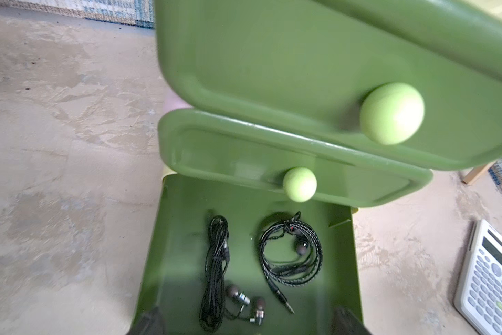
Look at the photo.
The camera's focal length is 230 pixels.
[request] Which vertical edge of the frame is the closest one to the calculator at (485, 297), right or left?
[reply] Right
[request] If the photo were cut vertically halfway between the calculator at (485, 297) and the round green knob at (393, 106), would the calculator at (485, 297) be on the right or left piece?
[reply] Right
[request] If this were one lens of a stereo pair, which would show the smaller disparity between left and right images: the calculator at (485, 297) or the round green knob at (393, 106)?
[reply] The calculator
